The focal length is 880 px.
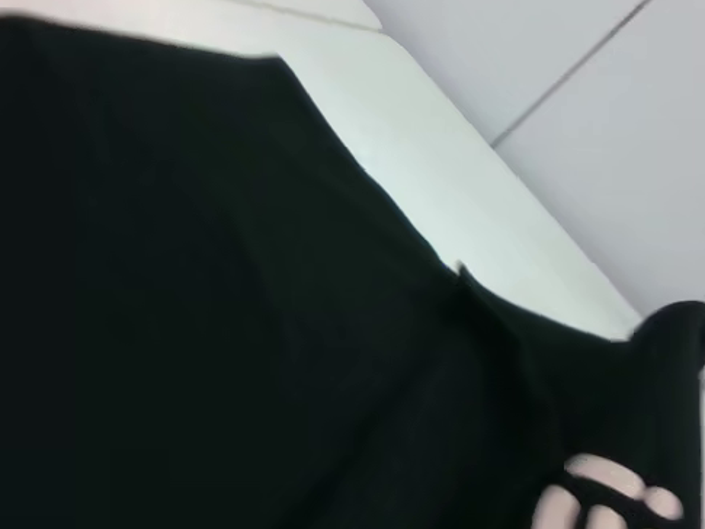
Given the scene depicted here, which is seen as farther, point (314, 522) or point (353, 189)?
point (353, 189)

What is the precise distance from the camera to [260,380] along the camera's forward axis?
0.380m

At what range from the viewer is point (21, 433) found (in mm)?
278

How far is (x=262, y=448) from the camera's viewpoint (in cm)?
35.2

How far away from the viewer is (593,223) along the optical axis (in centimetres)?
92.8

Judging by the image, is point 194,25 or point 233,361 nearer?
point 233,361

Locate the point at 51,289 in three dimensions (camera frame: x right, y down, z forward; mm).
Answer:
(-111, 9, 328)

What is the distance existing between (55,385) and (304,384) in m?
0.127

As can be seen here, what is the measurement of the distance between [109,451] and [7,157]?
13.7cm

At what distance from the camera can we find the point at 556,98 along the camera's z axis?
92.1 cm

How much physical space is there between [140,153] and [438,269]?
22.7cm

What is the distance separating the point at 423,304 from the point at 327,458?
0.177 metres

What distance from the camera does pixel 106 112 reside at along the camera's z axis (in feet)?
1.425

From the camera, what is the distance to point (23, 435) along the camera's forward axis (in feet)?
0.912

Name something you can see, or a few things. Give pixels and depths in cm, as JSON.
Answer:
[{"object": "shirt", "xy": [182, 329], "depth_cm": 36.5}]

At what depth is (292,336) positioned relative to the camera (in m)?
0.418

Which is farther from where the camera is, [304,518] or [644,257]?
[644,257]

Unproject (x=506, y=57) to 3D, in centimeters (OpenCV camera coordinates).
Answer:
(16.2, -21.9, 93.4)
